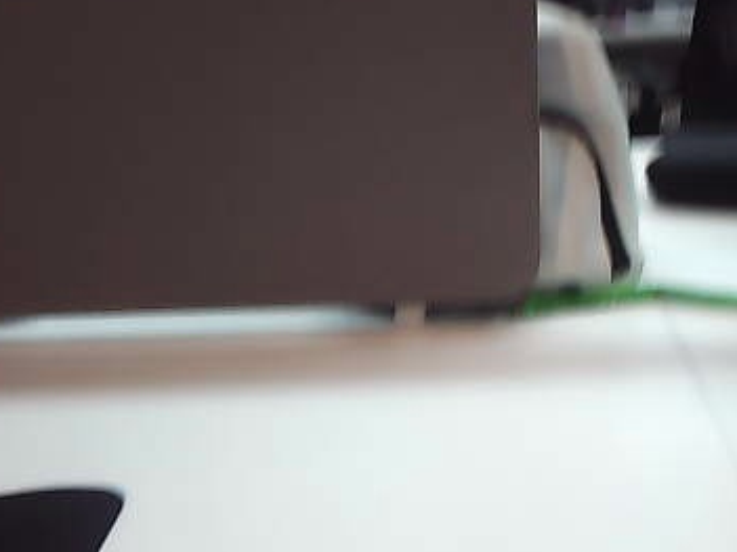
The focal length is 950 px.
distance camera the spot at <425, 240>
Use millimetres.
710 millimetres
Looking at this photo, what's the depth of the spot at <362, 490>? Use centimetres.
51.3 centimetres
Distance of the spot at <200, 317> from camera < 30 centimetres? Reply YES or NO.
NO
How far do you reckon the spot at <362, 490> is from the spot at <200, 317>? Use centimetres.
32.5 centimetres
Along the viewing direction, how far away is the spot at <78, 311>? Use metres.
0.764 metres
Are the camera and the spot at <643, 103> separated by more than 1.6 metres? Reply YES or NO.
YES
